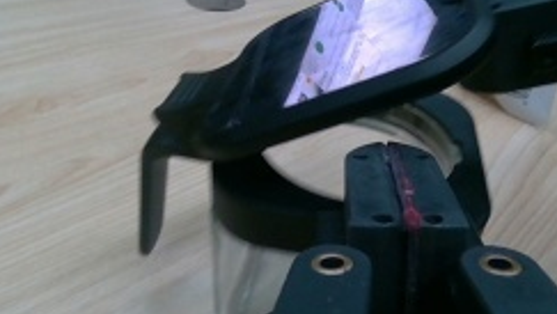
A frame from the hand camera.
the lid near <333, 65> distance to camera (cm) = 11
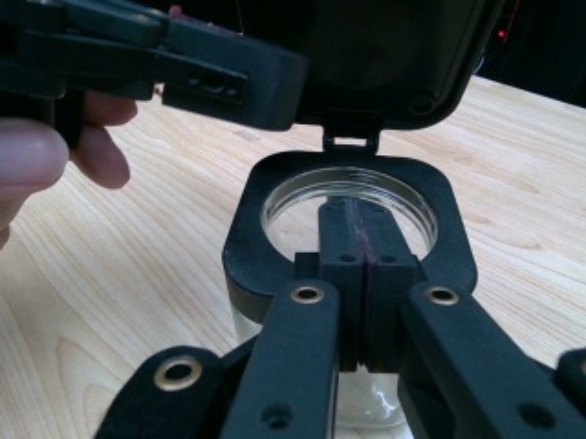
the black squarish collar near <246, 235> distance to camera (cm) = 12
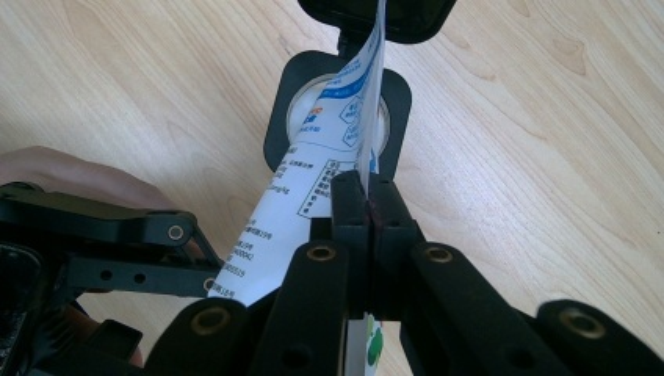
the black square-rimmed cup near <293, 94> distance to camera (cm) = 18
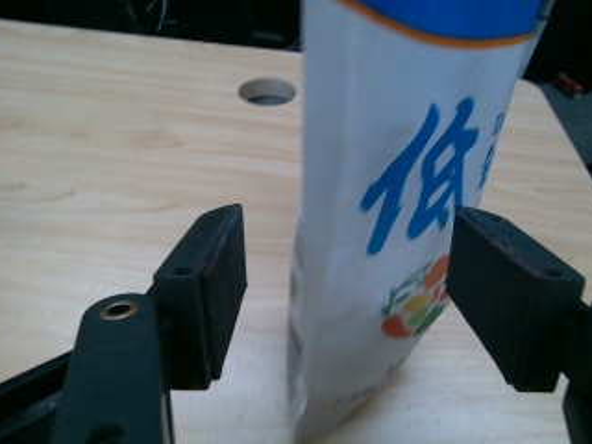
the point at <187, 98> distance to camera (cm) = 33
